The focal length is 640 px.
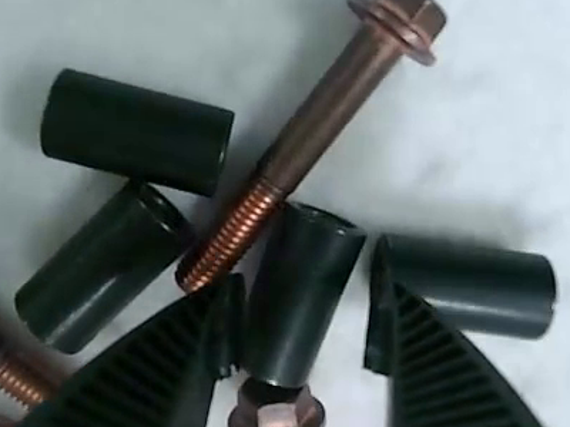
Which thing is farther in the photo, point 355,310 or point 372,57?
point 355,310

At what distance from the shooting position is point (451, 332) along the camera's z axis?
0.108 meters

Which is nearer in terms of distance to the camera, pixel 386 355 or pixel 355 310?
pixel 386 355

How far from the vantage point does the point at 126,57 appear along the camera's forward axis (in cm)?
12.5

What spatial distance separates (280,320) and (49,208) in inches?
2.07

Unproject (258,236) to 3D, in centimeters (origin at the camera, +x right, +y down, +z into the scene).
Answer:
(-0.5, 0.5, 12.8)

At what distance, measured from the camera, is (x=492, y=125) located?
129mm

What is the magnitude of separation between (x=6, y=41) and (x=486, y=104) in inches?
3.74

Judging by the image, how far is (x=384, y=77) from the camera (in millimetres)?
119

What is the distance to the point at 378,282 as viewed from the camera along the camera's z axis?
12.4 cm

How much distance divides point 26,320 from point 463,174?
0.089 m

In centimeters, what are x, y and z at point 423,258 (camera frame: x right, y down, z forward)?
(2.6, 0.8, 12.1)

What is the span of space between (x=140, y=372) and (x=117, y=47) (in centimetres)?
6.3

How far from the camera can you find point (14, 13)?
123 millimetres

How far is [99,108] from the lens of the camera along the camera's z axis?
0.112 metres

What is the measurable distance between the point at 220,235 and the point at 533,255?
6.1 centimetres

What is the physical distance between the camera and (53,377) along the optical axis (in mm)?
133

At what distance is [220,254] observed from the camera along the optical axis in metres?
0.125

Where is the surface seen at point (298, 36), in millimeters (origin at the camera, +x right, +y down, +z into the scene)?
(3, -35, 125)
